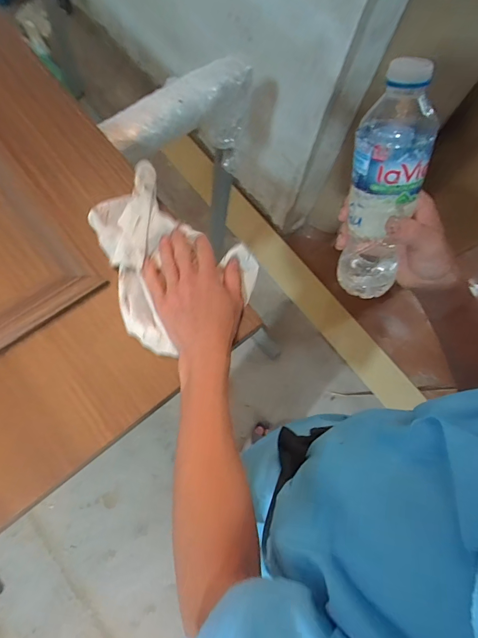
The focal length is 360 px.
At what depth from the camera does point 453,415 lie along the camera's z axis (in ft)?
0.85

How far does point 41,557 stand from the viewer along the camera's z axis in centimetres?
120.1

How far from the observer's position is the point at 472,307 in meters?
0.40

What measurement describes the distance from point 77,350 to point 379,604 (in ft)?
1.17

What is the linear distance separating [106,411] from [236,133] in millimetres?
634

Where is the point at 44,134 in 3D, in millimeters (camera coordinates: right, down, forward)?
(-265, -252, 497)

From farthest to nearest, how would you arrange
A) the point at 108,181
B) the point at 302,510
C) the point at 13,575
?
the point at 13,575
the point at 108,181
the point at 302,510

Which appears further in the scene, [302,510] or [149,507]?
[149,507]

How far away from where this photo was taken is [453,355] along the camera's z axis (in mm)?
444

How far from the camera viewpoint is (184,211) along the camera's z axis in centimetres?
173.0

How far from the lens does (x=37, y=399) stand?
395 millimetres

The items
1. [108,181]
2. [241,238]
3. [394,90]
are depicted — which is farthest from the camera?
[241,238]

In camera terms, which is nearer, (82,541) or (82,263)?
(82,263)

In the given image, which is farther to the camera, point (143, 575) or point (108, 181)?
point (143, 575)

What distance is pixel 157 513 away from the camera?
4.176ft

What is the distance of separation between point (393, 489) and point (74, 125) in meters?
0.57

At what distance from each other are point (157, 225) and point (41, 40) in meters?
2.26

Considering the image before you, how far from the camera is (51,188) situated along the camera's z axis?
46.6 centimetres

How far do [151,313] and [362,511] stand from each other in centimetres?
28.5

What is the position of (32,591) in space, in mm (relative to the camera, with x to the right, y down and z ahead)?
(-660, 872, 1166)

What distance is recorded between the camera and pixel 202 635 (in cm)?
23.1

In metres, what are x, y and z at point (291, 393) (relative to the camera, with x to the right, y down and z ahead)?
(0.213, 0.302, 1.472)

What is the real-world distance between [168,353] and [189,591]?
0.728 ft
